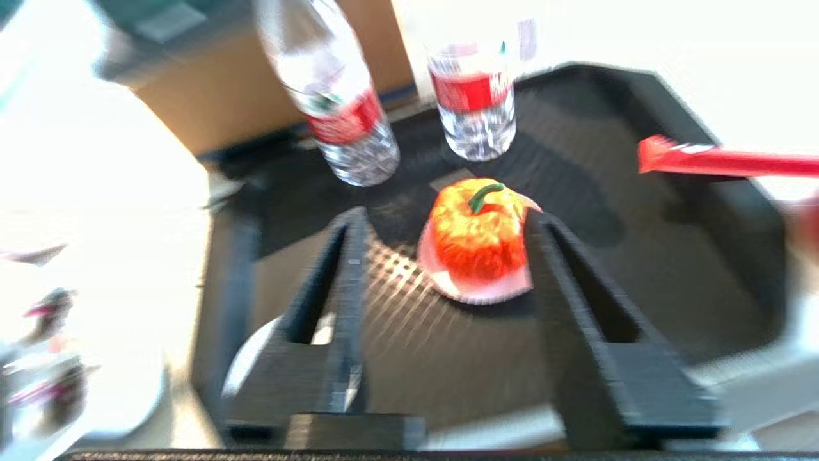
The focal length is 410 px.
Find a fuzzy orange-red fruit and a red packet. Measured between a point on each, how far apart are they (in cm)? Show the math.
Fuzzy orange-red fruit: at (477, 234), depth ~ 29.8 cm
Red packet: at (723, 162), depth ~ 28.5 cm
Difference in the image plane ~ 17.9 cm
Depth difference = 29.8 - 28.5 = 1.3 cm
Straight-line distance = sqrt(difference in the image plane**2 + depth difference**2) = sqrt(17.9**2 + 1.3**2) = 17.9 cm
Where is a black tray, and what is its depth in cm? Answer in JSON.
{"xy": [671, 255], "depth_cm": 30.9}
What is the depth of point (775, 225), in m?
0.28
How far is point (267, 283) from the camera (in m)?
0.39
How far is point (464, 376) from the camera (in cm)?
29.6
